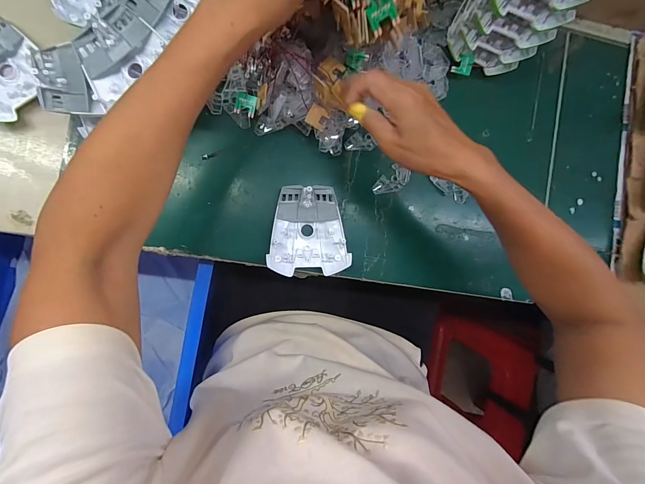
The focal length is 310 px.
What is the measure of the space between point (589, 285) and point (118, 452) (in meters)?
0.378

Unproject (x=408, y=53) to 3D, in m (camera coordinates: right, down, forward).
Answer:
(0.110, -0.243, 0.404)

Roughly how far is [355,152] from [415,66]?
0.135 metres

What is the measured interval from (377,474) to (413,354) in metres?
0.343

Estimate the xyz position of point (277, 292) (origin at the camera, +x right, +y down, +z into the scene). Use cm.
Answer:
(-8.7, 9.7, 59.9)

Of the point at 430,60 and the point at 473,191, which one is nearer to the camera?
the point at 473,191

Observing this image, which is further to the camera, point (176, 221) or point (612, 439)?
point (176, 221)

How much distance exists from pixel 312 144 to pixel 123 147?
9.32 inches

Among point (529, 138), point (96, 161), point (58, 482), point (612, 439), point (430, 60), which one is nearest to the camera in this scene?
point (58, 482)

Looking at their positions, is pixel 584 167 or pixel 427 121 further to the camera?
pixel 584 167

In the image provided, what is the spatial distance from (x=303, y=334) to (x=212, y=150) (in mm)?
288

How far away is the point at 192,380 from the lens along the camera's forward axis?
0.431m

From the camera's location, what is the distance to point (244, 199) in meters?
0.397

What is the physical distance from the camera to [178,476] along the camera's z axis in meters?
0.212

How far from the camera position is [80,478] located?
0.501ft

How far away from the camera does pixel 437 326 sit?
1036mm

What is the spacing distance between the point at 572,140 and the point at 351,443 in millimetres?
505

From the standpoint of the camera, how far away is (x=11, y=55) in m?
0.331

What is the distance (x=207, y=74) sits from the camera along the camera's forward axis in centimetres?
23.3

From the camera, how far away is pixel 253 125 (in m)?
0.390

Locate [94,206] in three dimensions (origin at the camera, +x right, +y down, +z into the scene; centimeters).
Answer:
(-15.6, -2.4, 20.7)

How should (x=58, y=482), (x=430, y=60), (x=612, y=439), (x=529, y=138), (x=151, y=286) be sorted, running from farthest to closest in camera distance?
(x=151, y=286) → (x=529, y=138) → (x=430, y=60) → (x=612, y=439) → (x=58, y=482)

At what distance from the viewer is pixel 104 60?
0.306 m
